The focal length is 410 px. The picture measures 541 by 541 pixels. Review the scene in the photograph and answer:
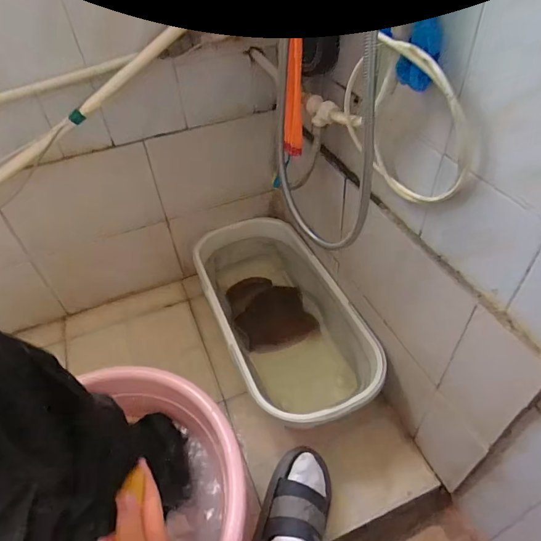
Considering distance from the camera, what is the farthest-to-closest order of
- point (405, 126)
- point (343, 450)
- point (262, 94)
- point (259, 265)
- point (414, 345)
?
point (259, 265), point (262, 94), point (343, 450), point (414, 345), point (405, 126)

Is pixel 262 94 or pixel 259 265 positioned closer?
pixel 262 94

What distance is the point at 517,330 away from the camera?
450 millimetres

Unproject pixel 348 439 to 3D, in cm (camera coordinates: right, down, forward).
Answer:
(14.5, 31.4, 75.8)

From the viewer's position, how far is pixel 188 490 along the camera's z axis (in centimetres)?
64.9

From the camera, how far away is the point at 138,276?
1.012m

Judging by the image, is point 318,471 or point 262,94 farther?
point 262,94

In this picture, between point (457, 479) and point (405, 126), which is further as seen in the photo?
point (457, 479)

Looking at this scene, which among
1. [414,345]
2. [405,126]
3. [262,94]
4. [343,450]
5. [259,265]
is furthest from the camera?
[259,265]

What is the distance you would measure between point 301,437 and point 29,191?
693mm

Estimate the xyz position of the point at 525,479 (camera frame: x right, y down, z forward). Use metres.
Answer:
(0.326, 0.267, 0.522)

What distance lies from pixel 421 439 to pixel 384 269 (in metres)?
0.324

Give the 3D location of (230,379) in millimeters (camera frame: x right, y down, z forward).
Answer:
(-82, 224, 840)

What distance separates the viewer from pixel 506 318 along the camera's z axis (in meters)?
0.459

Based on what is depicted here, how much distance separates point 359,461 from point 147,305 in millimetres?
605

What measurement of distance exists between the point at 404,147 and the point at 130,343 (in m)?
0.710

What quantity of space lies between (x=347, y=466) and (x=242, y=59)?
78.0 centimetres

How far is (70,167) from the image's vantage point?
0.785 m

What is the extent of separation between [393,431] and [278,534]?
0.955 ft

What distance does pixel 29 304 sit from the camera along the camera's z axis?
926mm

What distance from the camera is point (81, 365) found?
0.870 metres

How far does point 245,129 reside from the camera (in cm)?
87.6

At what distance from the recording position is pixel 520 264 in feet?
1.375
